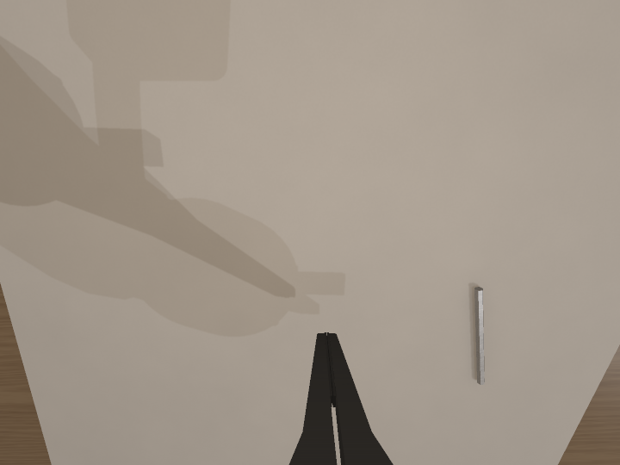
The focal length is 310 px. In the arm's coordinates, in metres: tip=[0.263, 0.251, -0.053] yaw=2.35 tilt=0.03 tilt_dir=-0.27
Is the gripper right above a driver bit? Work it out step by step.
Driver bit: pixel (480, 334)
Spot straight below the gripper: (325, 313)
Offset right in the image: about 0.076 m
Offset up in the image: about -0.008 m
Image right, in the arm's axes = (cos(yaw), sin(yaw)) = (cos(2.35), sin(2.35)) = (-0.703, 0.711)
Image up, in the arm's axes = (-sin(yaw), cos(yaw)) = (-0.711, -0.703)
Move = offset right * image right + offset up * image up = 0.076 * (-0.703, 0.711) + (-0.008) * (-0.711, -0.703) = (-0.048, 0.060) m
Goal = tip + move = (0.263, 0.251) + (-0.048, 0.060) = (0.215, 0.311) m
Length of the move = sqrt((-0.048)^2 + 0.060^2) = 0.077 m
Lined up (within 0.02 m)? 0.077 >= 0.02, so no
